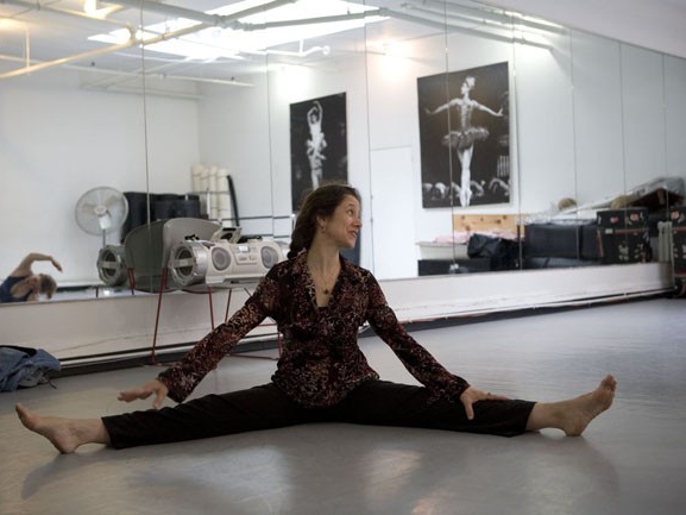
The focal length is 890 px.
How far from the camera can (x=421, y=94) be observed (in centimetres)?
815

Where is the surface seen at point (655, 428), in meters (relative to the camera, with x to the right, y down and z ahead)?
(1.15, 0.63, 3.27)

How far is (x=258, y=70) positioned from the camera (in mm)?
6809

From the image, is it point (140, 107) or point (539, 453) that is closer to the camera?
point (539, 453)

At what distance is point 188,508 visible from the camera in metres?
2.36

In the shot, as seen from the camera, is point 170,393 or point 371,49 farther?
point 371,49

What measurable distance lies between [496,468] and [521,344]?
3811 millimetres

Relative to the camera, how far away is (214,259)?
5.45 metres

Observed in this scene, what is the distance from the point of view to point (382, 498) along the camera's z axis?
2378 millimetres

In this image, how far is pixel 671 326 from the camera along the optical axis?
24.6 ft

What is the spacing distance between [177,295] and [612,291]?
633 centimetres

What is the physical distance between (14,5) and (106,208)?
135 centimetres

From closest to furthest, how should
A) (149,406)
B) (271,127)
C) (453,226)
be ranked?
(149,406) → (271,127) → (453,226)

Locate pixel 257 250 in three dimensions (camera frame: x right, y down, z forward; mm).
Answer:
(-559, -47, 5786)

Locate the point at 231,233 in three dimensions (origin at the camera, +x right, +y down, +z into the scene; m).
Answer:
(-0.75, -0.16, 5.95)

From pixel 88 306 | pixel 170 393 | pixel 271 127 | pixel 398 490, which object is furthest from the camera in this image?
pixel 271 127

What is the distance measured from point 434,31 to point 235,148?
8.96ft

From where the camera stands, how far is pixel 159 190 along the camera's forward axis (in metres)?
6.05

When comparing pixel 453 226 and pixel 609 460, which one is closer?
pixel 609 460

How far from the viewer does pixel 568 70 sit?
1019cm

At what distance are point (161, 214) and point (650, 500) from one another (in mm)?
4364

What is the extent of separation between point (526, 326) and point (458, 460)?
5330mm

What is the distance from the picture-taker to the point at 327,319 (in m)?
3.27
